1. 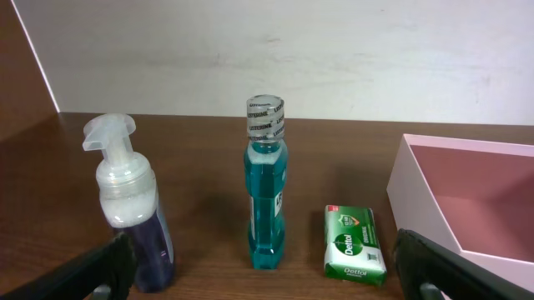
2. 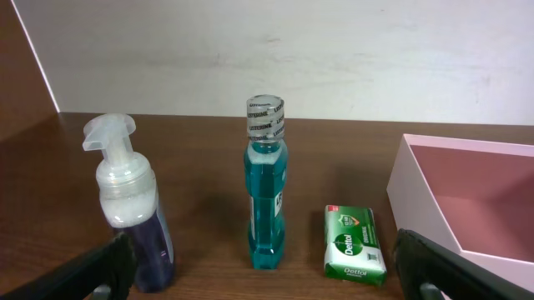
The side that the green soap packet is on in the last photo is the right.
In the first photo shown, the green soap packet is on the right.
